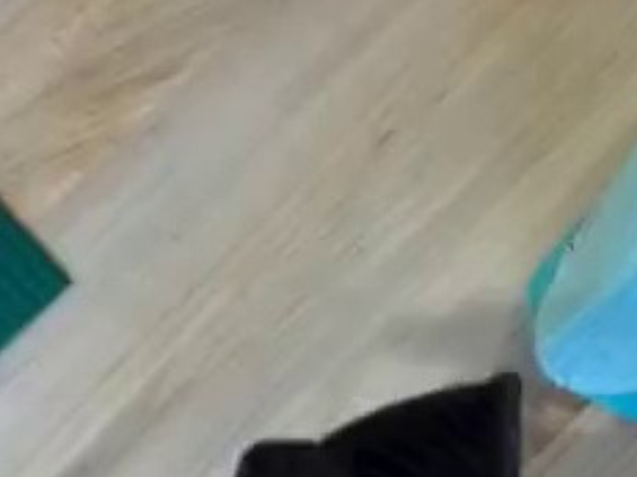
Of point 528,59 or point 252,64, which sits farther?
point 252,64

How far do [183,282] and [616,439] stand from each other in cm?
20.1

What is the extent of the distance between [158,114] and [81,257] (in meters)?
0.073

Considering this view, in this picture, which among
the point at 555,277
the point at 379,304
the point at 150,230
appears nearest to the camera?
the point at 555,277

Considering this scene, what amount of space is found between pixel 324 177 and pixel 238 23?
0.269ft

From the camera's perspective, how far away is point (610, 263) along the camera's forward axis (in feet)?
1.121

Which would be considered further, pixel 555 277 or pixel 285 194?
pixel 285 194

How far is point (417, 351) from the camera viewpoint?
1.412 feet

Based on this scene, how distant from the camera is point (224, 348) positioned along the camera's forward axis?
0.453m

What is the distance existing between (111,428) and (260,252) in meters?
0.100

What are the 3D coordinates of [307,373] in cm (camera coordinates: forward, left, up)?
(44.1, 0.4, -5.9)

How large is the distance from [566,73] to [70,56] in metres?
0.225

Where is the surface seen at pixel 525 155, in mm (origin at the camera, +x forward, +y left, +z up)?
(434, -90, 37)

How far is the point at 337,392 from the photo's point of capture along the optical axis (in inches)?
17.17

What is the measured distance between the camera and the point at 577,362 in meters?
0.364

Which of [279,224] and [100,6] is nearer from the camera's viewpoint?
[279,224]

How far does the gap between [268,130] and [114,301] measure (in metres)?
0.102

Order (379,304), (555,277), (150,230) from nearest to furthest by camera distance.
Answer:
(555,277) < (379,304) < (150,230)

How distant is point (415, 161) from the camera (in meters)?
0.446

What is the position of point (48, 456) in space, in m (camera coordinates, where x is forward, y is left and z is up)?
(0.464, 0.115, -0.096)

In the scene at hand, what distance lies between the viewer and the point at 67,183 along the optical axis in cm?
48.5

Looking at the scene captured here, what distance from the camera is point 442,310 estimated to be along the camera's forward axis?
0.431m

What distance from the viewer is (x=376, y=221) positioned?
1.462 feet
